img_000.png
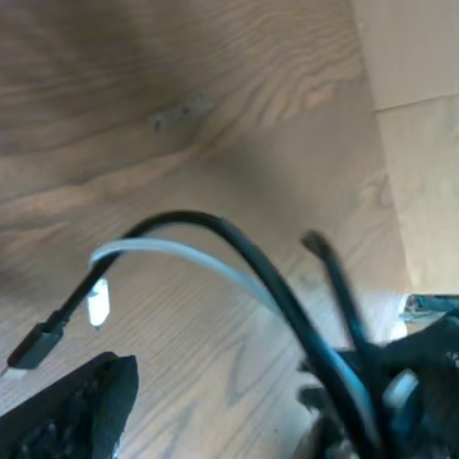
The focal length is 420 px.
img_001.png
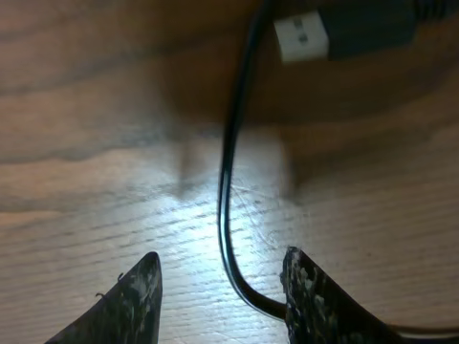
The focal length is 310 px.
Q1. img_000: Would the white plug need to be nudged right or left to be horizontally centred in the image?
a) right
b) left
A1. a) right

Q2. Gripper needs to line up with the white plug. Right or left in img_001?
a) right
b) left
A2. a) right

